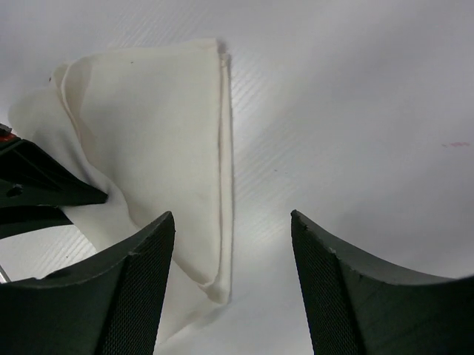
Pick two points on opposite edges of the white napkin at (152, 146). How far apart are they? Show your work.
Real size ≈ 22.5 cm
Edge pixels: (96, 54), (230, 272)
Size in pixels = √((230 - 96)² + (272 - 54)²) = 256 px
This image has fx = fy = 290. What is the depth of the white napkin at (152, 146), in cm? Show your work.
Depth = focal length · real size / size in pixels = 290 · 22.5 / 256 = 25.5 cm
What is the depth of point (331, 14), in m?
0.196
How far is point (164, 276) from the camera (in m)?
0.126
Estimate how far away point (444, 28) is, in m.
0.178
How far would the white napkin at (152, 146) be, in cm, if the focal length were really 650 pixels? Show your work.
Depth = focal length · real size / size in pixels = 650 · 22.5 / 256 = 57.1 cm
